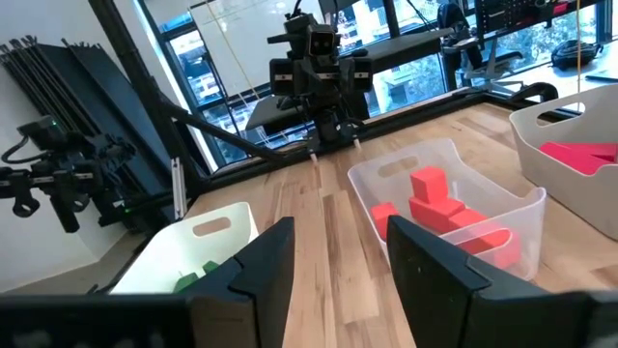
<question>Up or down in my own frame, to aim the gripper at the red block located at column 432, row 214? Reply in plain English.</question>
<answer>Shift down.</answer>
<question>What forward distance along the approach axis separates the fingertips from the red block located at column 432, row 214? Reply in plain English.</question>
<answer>Roughly 0.224 metres.</answer>
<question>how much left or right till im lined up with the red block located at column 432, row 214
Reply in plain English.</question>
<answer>Best guess: 0.124 metres right.</answer>
